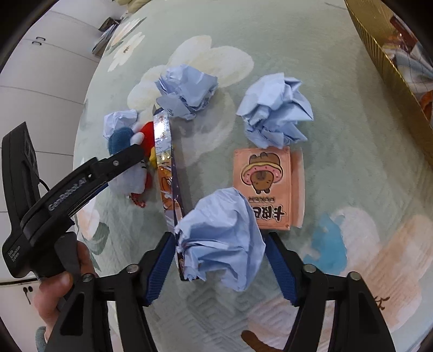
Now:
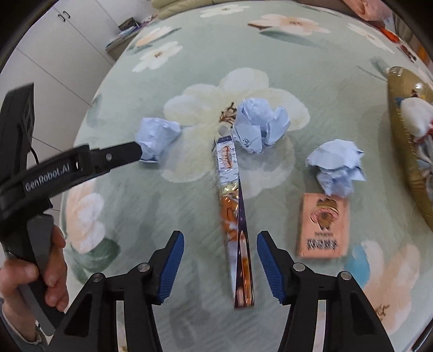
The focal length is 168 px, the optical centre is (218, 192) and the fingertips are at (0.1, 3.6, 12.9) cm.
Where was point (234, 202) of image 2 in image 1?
[167, 171]
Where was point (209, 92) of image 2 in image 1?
[159, 72]
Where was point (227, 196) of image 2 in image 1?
[161, 166]
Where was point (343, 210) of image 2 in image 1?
[290, 166]
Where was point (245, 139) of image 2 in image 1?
[168, 109]
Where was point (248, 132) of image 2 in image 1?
[167, 101]
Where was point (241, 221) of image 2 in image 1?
[174, 189]
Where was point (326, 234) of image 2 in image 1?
[265, 198]
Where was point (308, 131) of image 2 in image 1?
[250, 79]
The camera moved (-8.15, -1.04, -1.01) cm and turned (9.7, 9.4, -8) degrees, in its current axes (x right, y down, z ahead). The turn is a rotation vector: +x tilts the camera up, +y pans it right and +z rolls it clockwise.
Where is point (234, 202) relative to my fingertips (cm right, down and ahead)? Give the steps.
In image 1: (167, 171)
Lens distortion: small
With the camera's turn undone = (167, 171) rotated by (-9.7, -9.4, 8) degrees = (137, 190)
Shift in x = 137 − 234 = -97 px
Pixels from centre = 137 − 218 = -81 px
Depth = (focal length × move right − pixels from centre × move ahead) / shift = (168 × (-8.15) − (-81) × (-1.01)) / (-97) = (-1369.2 − 81.81) / (-97) = -1451.01 / (-97) = 15.0 cm
Right of the camera = (x − centre x) × depth / focal length = (234 − 218) × 15.0 / 168 = 1.4 cm
Down from the camera = (y − centre y) × depth / focal length = (202 − 192) × 15.0 / 168 = 0.9 cm
From the fingertips = (right, down, depth) − fingertips = (1.4, 0.9, 15.0) − (0.1, 3.6, 12.9) = (1.3, -2.7, 2.1) cm
Between the fingers? no
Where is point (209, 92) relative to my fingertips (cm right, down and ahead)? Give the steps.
In image 1: (159, 72)
Lens distortion: too large to triangulate
Depth ≈ 20.9 cm
Right of the camera ≈ -1.3 cm
Down from the camera ≈ -14.3 cm
From the fingertips = (right, down, depth) − fingertips = (-1.3, -14.3, 20.9) − (0.1, 3.6, 12.9) = (-1.4, -17.9, 8.0) cm
Between the fingers? no
